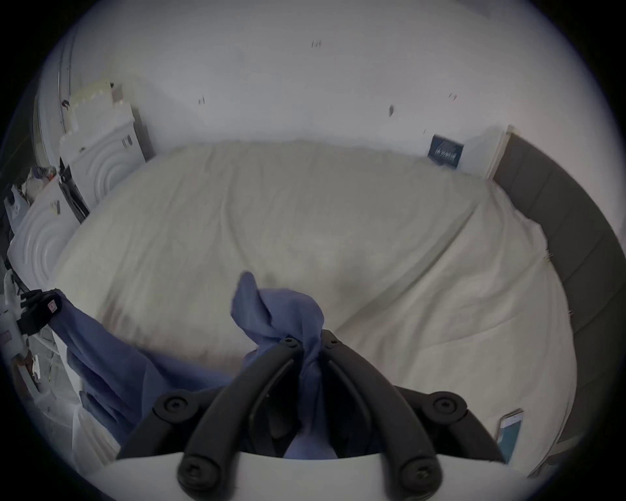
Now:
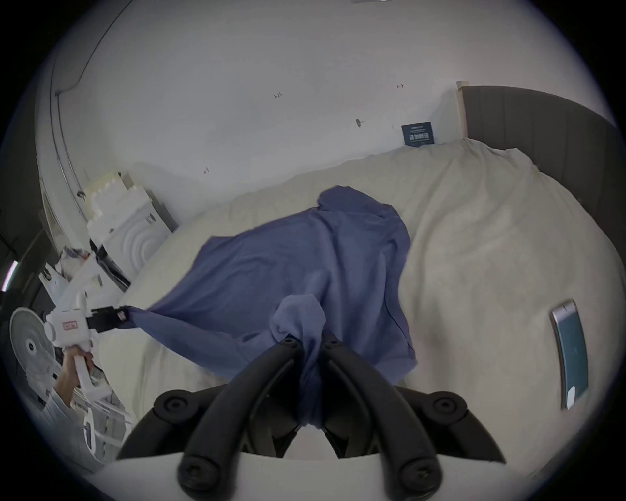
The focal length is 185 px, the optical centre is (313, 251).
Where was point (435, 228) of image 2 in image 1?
[443, 292]
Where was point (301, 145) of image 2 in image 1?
[318, 108]
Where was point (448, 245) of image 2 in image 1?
[449, 320]
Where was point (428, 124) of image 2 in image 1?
[461, 147]
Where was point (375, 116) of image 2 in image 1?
[411, 113]
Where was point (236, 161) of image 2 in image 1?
[238, 101]
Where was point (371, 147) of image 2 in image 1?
[392, 142]
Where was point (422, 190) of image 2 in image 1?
[439, 229]
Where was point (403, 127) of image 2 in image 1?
[434, 138]
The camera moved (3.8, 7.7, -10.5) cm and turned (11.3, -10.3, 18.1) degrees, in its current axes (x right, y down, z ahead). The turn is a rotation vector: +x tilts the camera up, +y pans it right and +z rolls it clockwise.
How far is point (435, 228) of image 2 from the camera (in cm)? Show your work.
Match in image 1: (443, 292)
Lens distortion: too large to triangulate
Depth ≈ 30.0 cm
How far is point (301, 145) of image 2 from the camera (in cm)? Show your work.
Match in image 1: (318, 108)
Lens distortion: too large to triangulate
Depth ≈ 90.0 cm
